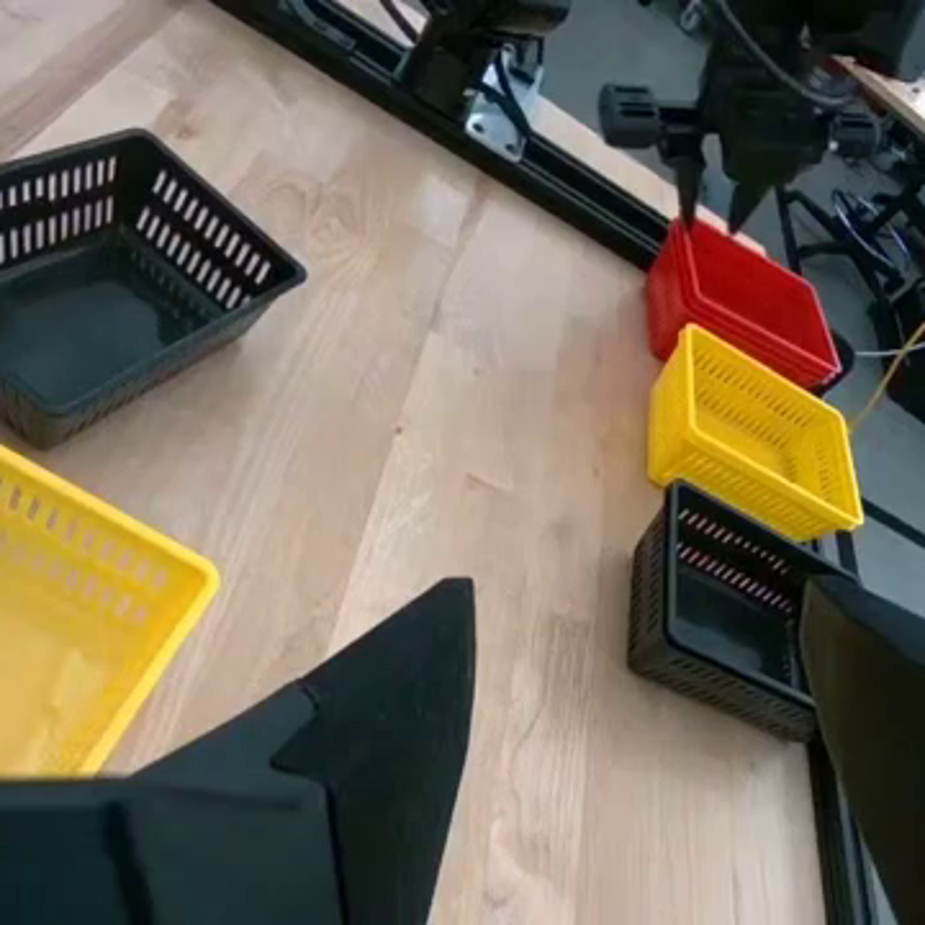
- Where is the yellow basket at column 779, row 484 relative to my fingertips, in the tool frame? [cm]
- Move 13.0 centimeters right, 14.4 centimeters down and 40.3 centimeters forward.
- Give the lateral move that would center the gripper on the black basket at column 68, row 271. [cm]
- 24.9 centimeters left or so.
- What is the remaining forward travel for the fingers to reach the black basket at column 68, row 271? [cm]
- Roughly 31.0 centimeters.
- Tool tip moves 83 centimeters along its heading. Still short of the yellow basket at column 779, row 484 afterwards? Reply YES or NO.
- NO.
